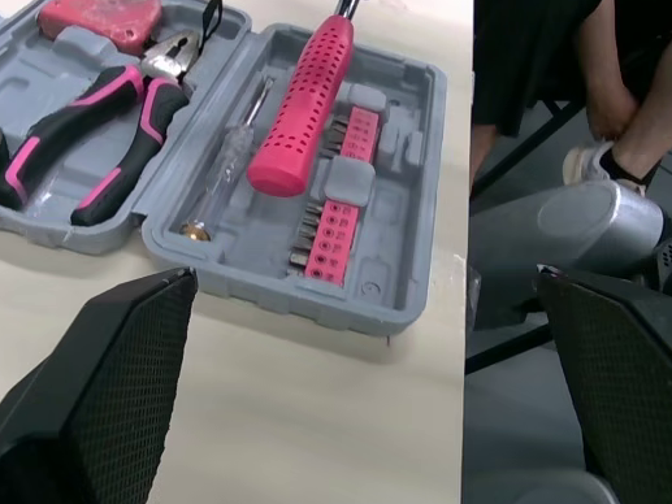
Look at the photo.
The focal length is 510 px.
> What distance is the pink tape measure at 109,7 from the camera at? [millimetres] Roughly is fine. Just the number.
298
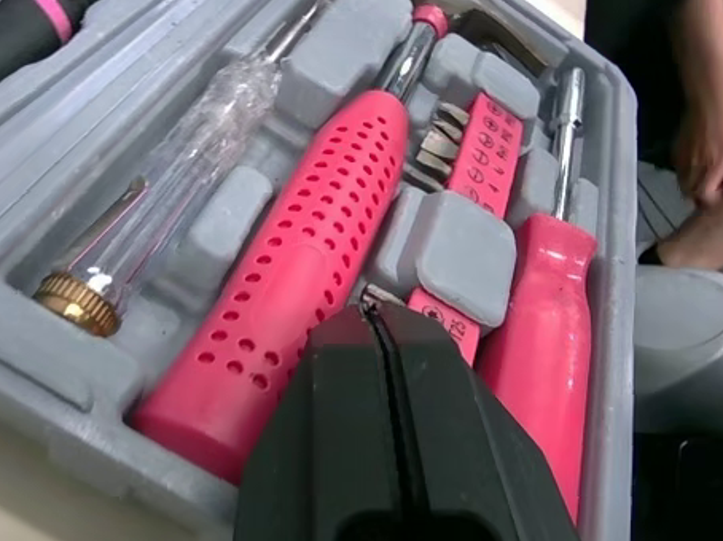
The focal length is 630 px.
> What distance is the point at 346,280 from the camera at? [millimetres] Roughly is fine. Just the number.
118
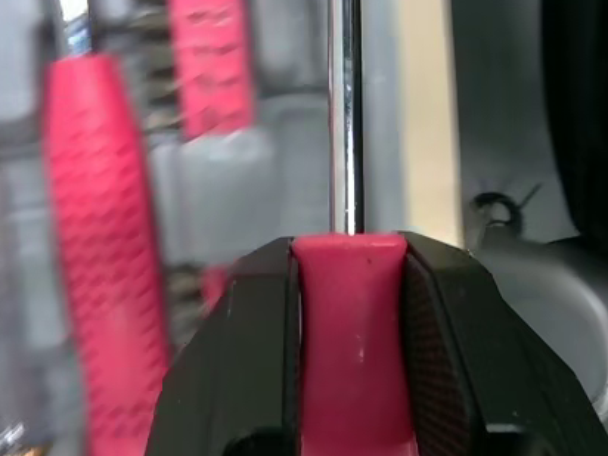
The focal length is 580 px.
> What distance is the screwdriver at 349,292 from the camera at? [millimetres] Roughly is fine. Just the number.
86
